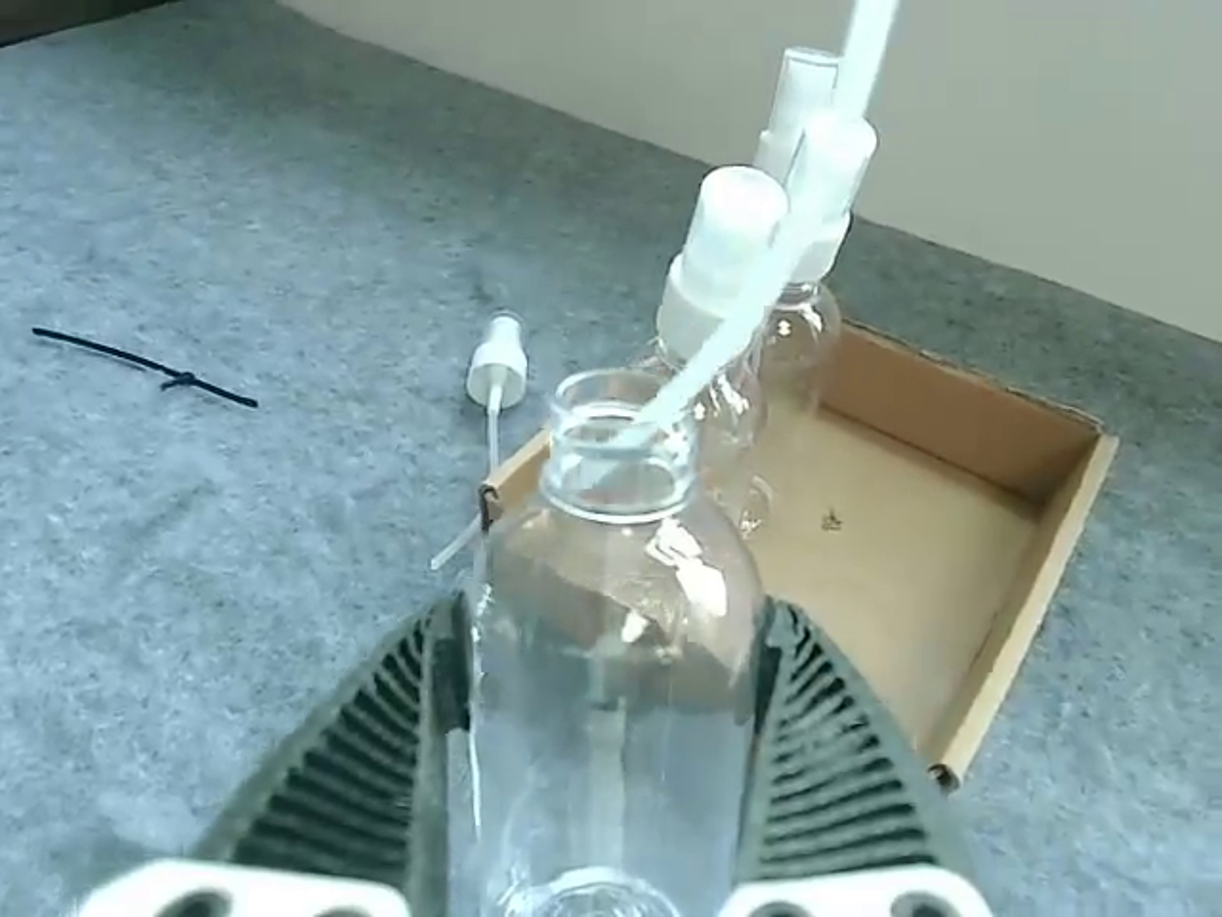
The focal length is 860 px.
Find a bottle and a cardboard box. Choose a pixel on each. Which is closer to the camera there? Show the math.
Bottle: pixel (617, 602), depth ≈ 10.3 cm
Cardboard box: pixel (940, 488), depth ≈ 32.5 cm
Comparison: 10.3 < 32.5
Closer: bottle
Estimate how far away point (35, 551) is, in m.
0.276
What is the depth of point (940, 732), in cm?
24.2
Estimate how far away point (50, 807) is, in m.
0.220
